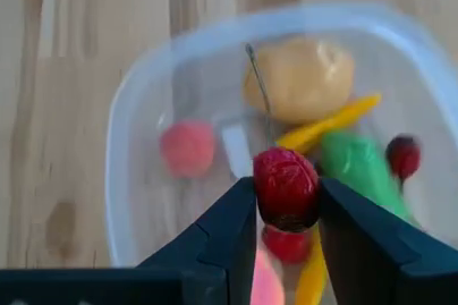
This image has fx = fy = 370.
(1) If the arm picks up the pink ball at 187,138 and sets it down on the cherry at 286,175, is its sideways motion in the image rightward?
(a) yes
(b) no
Solution: (a)
(2) If the pink ball and the cherry at 286,175 were lined up directly in front of the lens without changing how far each is from it, which would stay fully visible, the pink ball or the cherry at 286,175?
(a) the pink ball
(b) the cherry
Solution: (b)
(3) Suppose a leash fixed at the camera lets a toy go as far as the pink ball at most. Could the toy get to the cherry at 286,175?
(a) no
(b) yes
Solution: (b)
(4) If a scanner bar swept this photo starting at its right side, which would it pass over sooner, the cherry at 286,175 or the pink ball?
(a) the cherry
(b) the pink ball
Solution: (a)
